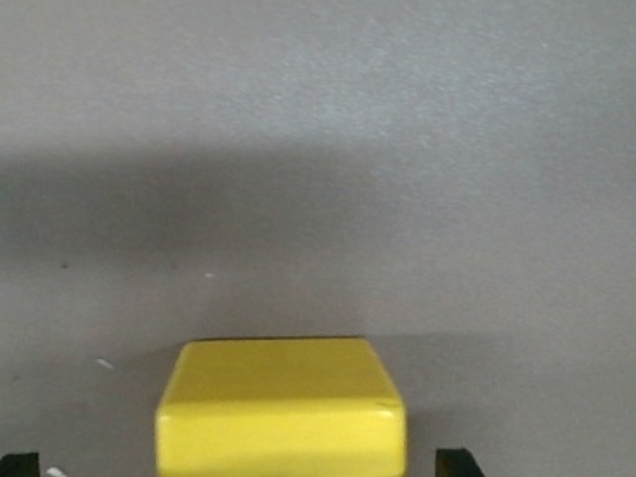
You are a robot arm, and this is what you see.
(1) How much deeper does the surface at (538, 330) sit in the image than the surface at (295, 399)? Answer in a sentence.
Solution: The depth of the surface at (538, 330) minus the depth of the surface at (295, 399) comes out to 4.5 centimeters.
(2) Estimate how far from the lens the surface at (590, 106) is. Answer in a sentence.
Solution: The image puts the surface at (590, 106) at a depth of 17.6 centimeters.
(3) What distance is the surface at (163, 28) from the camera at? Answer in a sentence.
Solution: The estimated depth of the surface at (163, 28) from the camera is 16.4 centimeters.
